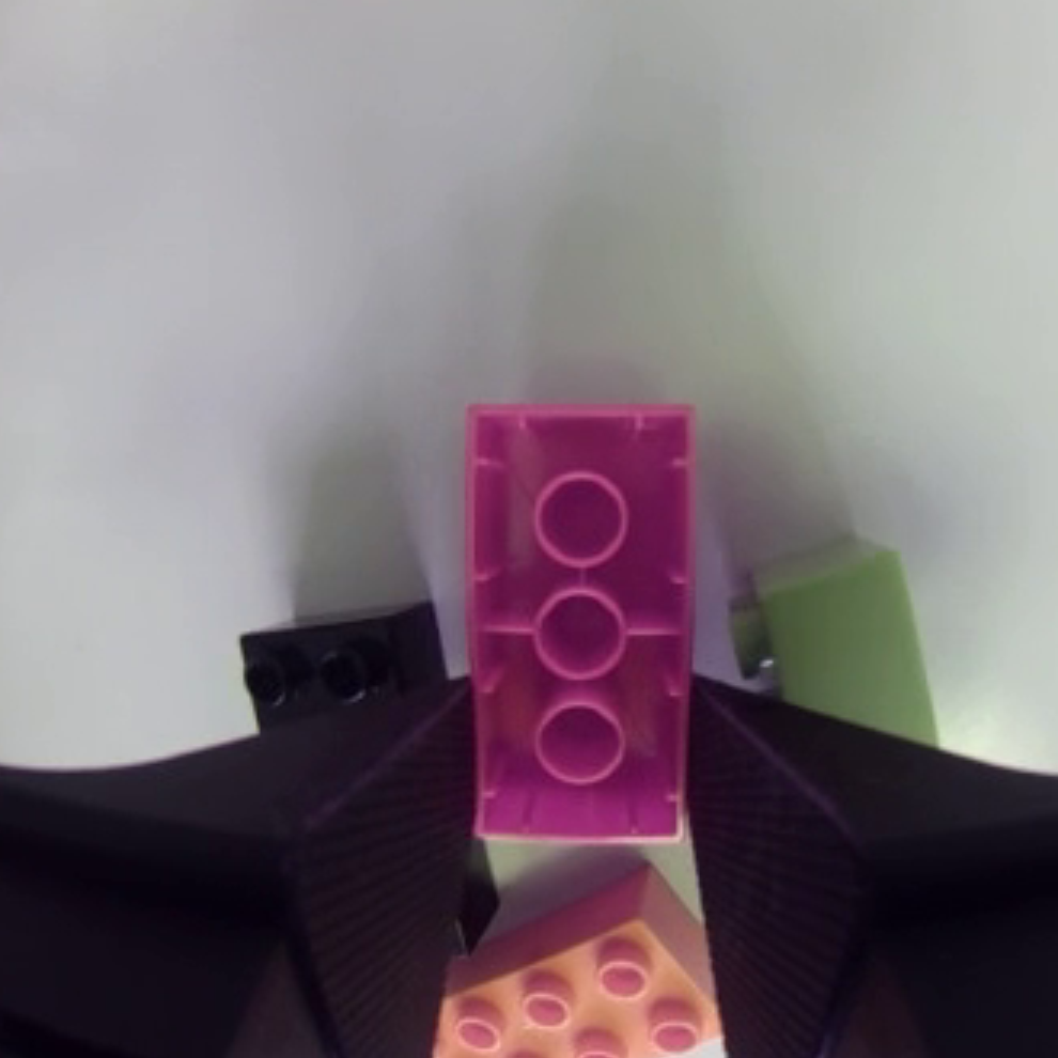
Q1. What depth would a depth sensor at the camera report for the red eight-stud brick located at 581,607?
A1. 10.3cm.

Q2. Is the red eight-stud brick located at 581,607 more than 2cm wide, edge to edge?
A2. Yes.

Q3. Depth to the lime-green brick located at 844,639, please.
A3. 9.6cm.

